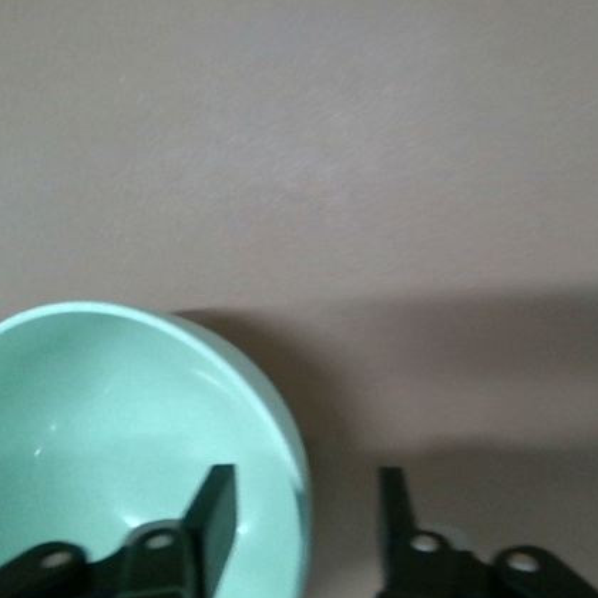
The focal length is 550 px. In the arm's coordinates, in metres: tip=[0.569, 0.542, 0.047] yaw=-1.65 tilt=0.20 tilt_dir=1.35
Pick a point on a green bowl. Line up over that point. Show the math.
Green bowl: at (80, 422)
Where the gripper would land: (308, 497)
Gap right in the picture ≈ -0.099 m
Gap up in the picture ≈ 0.008 m
Picture right, in the arm's axes = (cos(yaw), sin(yaw)) = (cos(-1.65), sin(-1.65)) = (-0.079, -0.997)
Picture up, in the arm's axes = (-sin(yaw), cos(yaw)) = (0.997, -0.079)
Move = gap right * picture right + gap up * picture up = -0.099 * (-0.079, -0.997) + 0.008 * (0.997, -0.079) = (0.016, 0.098) m
Goal = tip + move = (0.569, 0.542) + (0.016, 0.098) = (0.585, 0.640) m
Length of the move = sqrt(0.016^2 + 0.098^2) = 0.099 m
Already lined up (within 0.02 m)? 0.099 >= 0.02, so no
